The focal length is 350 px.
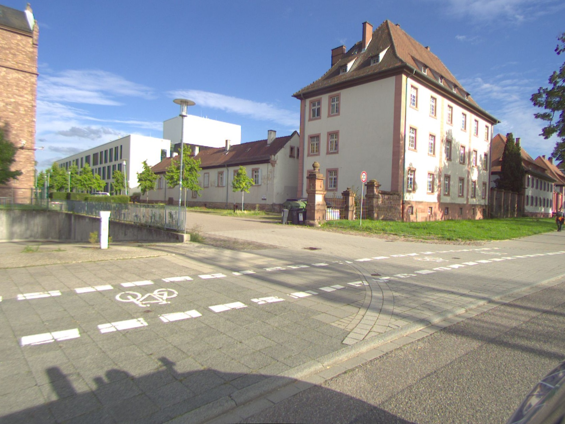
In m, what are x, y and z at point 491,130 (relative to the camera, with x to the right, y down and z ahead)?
(24.65, -9.27, 42.50)

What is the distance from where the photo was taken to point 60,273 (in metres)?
6.08

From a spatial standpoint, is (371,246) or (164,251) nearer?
(164,251)

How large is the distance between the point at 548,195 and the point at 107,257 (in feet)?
261

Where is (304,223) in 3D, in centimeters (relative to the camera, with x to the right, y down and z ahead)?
(129, 64, 2115)

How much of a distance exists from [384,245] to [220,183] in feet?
118

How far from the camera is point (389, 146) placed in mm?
28073

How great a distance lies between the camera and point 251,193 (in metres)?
40.6

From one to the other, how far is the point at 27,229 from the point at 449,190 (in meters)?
36.9

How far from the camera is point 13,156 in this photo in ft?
93.8

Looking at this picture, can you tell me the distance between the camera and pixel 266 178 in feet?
127

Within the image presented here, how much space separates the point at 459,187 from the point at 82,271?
37077mm

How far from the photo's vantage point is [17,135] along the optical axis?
114 ft

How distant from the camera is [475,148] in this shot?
38.8m

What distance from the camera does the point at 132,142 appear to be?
69.6 meters

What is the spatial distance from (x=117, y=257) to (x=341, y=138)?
86.6 ft

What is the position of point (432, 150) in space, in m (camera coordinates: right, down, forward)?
(13.33, -5.28, 31.75)

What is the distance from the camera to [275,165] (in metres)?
37.9

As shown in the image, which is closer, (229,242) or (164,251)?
(164,251)

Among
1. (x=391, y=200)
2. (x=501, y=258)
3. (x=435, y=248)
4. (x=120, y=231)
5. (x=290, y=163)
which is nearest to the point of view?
(x=501, y=258)

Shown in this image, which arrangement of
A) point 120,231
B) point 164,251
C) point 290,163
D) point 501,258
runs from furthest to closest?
point 290,163 → point 120,231 → point 501,258 → point 164,251

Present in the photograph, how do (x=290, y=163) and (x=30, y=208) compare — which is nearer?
(x=30, y=208)

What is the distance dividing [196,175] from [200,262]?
3685 centimetres
